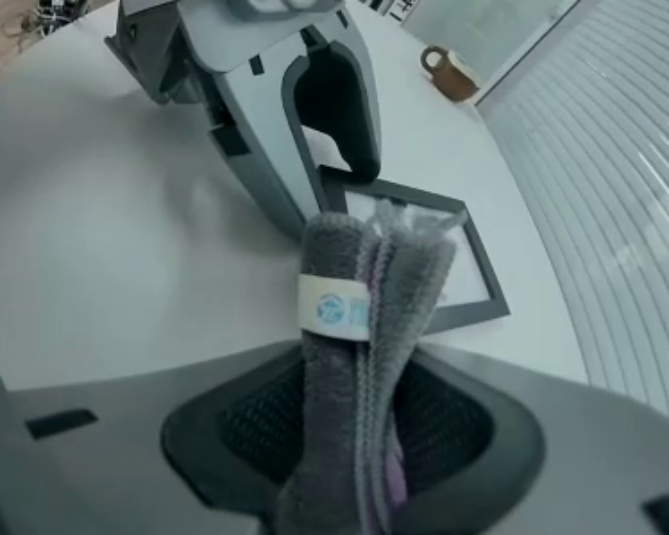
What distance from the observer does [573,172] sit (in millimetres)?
327

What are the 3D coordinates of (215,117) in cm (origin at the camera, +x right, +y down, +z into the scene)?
(-5.1, -6.0, 9.6)

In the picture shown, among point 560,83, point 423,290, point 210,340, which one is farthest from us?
point 560,83

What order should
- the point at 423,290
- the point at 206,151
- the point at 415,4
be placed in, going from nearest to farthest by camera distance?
the point at 423,290, the point at 206,151, the point at 415,4

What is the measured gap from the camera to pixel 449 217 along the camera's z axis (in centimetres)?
21.8

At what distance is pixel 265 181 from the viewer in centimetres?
11.7

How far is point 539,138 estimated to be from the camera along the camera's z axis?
0.389 m

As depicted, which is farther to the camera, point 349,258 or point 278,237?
point 278,237

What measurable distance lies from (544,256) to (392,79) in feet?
1.176

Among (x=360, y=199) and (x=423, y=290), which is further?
(x=360, y=199)

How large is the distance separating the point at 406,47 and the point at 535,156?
1.262 feet

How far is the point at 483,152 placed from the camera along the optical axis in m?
0.380

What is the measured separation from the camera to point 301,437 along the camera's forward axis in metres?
0.094

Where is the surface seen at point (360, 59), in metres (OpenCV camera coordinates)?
(0.014, -0.126, 0.134)

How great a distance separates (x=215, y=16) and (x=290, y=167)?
6.7cm

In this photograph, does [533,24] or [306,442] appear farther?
[533,24]

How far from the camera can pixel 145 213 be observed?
122 millimetres

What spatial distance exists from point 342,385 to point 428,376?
0.027m

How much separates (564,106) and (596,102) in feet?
0.220

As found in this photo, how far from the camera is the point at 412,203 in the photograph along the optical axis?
0.203 meters

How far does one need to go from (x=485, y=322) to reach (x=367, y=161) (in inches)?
6.52

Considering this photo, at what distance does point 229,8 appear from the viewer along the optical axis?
0.064m

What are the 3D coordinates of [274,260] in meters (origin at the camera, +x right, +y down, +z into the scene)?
(-0.033, -0.003, 0.147)
